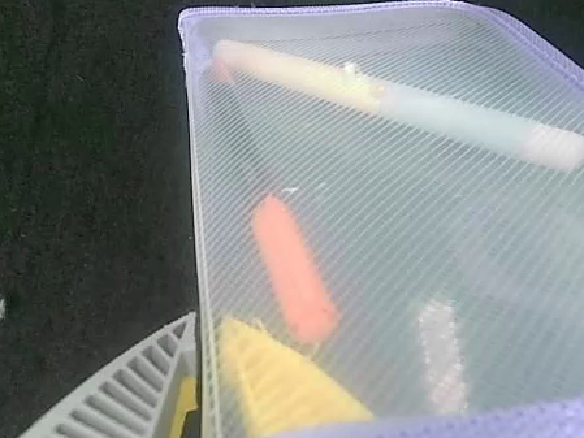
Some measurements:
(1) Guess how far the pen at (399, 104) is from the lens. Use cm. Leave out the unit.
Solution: 22.5
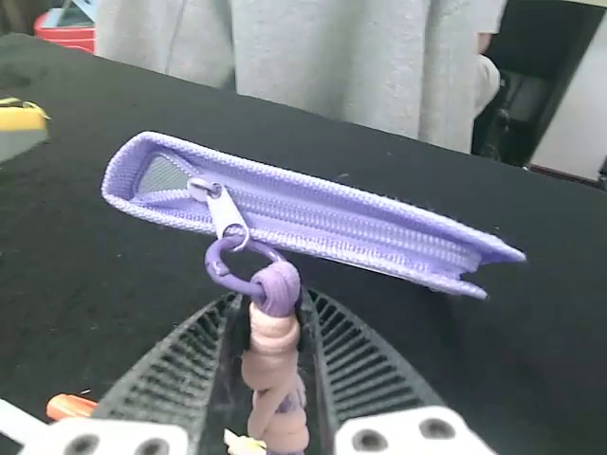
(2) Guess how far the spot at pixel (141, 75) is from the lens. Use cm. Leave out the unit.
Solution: 58.3
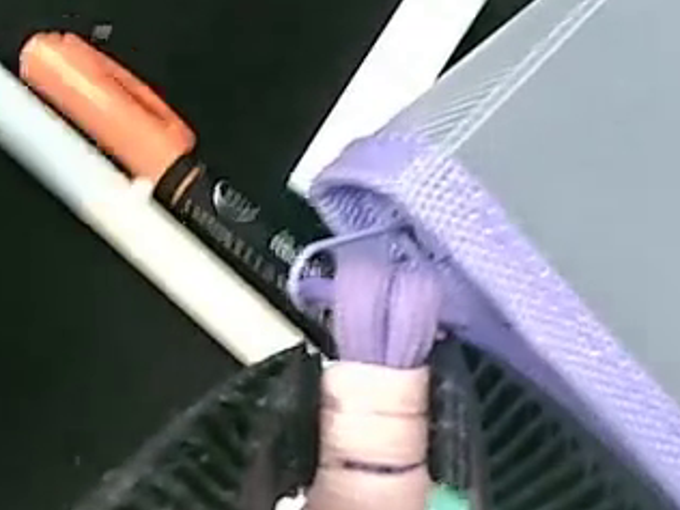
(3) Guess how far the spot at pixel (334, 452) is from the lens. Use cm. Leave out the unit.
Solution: 12.1
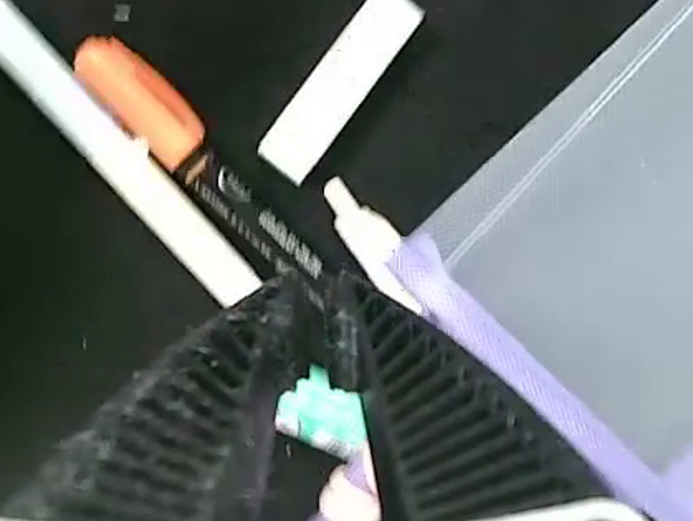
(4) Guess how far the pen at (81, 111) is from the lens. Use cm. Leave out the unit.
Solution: 22.3
